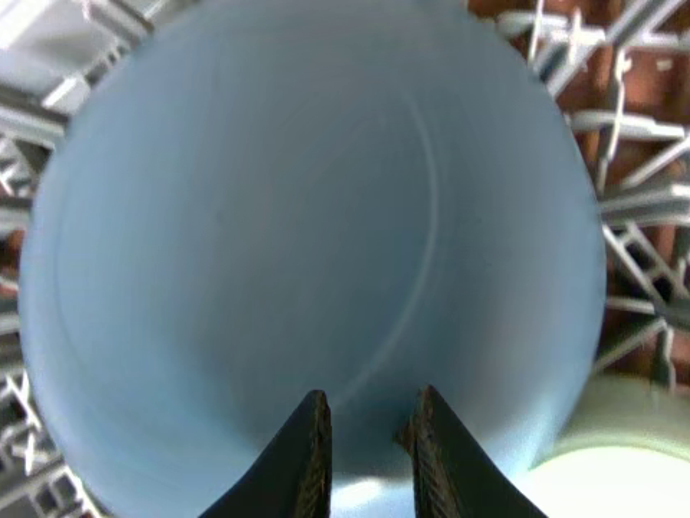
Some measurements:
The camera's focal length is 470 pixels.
(1) Depth to the blue dish seen at <295, 216>, please.
Solution: 12.1 cm.
(2) How far is the surface at <532, 356> from where the picture was taken?
Solution: 11.0 cm.
(3) Looking at this photo, what's the depth of the surface at <153, 305>?
Solution: 12.9 cm.
(4) Compute the depth of the surface at <559, 161> in camera coordinates.
Solution: 11.8 cm.
(5) Which lies at a shorter distance from the camera: the surface at <431, 369> or the surface at <111, 397>?
Solution: The surface at <431, 369>.
(6) does the camera sit more than 20 cm from the surface at <240, 456>
Solution: No.
(7) Could you check if the surface at <321, 66> is closer to the camera than 25 cm?
Solution: Yes.
